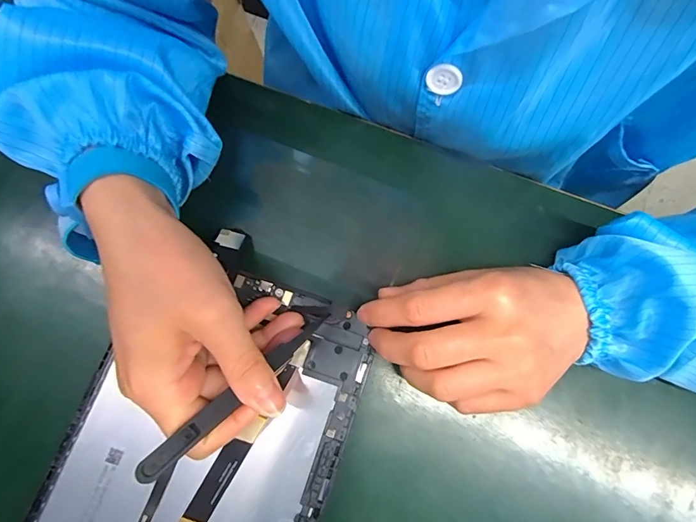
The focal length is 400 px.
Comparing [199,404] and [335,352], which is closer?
[199,404]

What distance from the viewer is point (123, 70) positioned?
0.214 m

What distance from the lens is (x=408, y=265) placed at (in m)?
0.282

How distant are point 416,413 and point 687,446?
0.579 feet

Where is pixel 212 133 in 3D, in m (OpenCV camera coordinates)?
(-0.081, -0.077, 0.250)

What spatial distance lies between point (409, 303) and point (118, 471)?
18.9 centimetres

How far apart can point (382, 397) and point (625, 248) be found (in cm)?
16.9

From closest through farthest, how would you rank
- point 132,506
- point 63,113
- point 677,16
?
point 677,16, point 63,113, point 132,506

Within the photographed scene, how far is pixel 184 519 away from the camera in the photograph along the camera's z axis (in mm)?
229

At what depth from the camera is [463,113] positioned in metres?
0.235

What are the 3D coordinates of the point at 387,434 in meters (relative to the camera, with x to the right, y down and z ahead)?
(0.027, 0.111, 0.258)

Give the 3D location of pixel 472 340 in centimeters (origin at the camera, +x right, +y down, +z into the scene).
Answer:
(6.1, 3.9, 19.3)

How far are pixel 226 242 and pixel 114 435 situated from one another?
0.424ft

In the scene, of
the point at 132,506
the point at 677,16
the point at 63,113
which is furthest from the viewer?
the point at 132,506

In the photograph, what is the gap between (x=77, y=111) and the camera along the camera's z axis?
0.208 meters

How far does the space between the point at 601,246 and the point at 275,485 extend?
0.235 metres

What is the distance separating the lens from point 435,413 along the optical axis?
257 millimetres

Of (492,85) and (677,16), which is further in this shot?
(492,85)

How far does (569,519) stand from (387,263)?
0.197 meters

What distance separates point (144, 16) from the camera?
10.02 inches

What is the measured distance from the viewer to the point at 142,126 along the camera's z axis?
225mm

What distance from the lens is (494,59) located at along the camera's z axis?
203mm

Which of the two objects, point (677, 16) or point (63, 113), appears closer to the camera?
point (677, 16)
